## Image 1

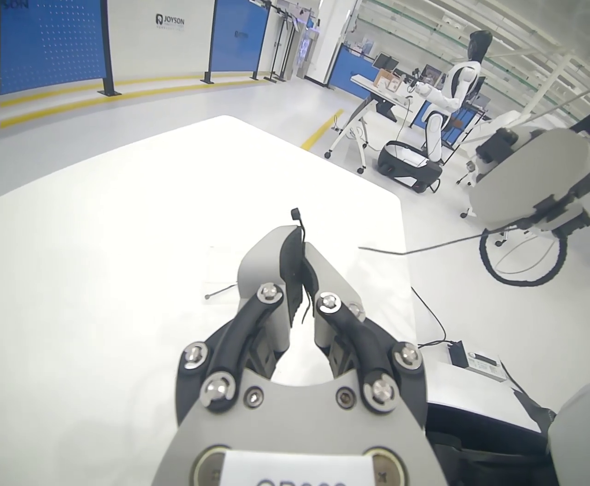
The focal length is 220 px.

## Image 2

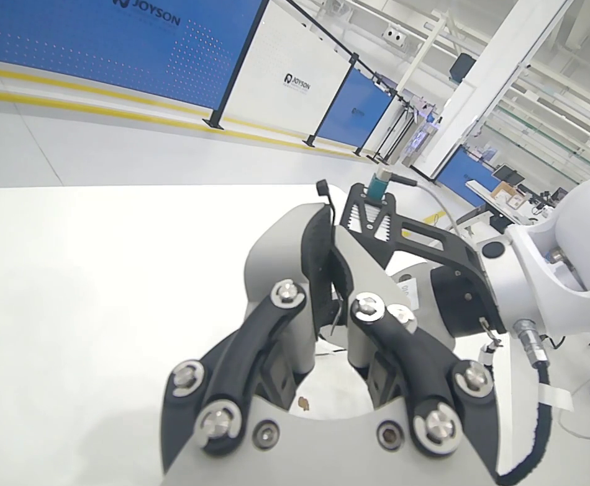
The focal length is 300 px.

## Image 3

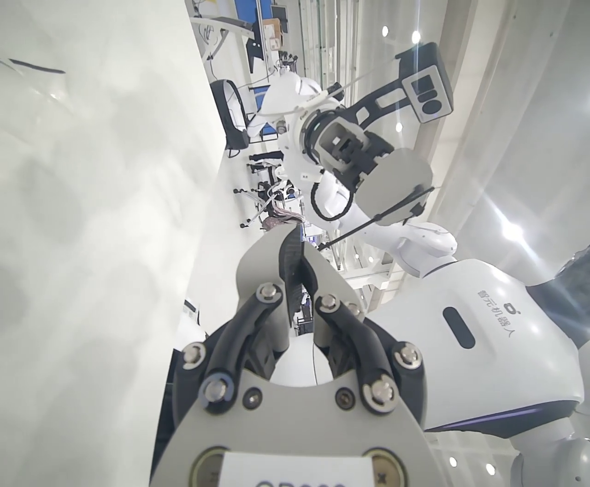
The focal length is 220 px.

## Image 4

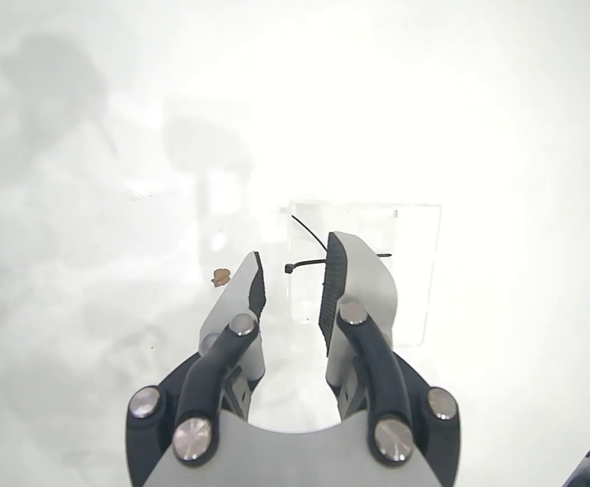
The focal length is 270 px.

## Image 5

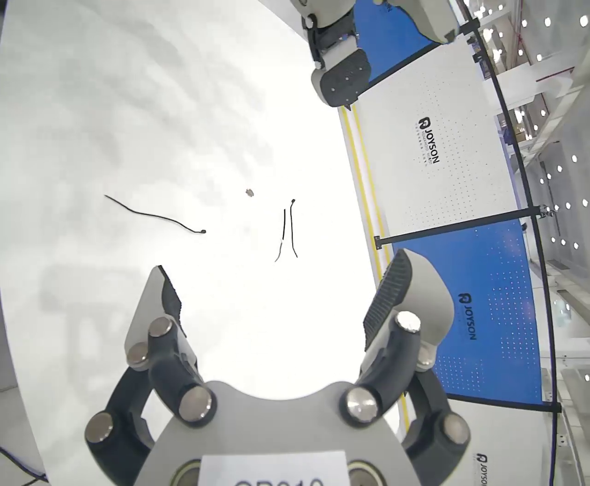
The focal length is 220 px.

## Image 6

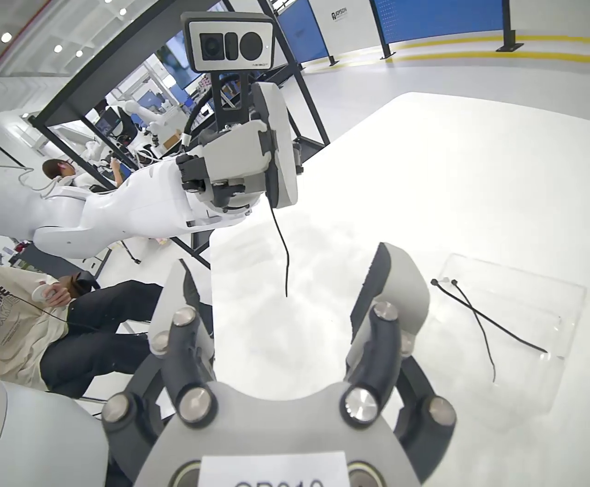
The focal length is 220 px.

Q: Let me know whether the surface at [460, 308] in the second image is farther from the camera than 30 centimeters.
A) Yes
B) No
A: B)
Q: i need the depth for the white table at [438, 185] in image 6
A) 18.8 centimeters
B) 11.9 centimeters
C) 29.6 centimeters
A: C)
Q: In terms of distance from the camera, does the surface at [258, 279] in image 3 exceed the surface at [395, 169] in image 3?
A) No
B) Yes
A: A)
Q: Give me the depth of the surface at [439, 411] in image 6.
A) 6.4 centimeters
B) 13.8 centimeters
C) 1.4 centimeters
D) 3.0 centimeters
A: A)
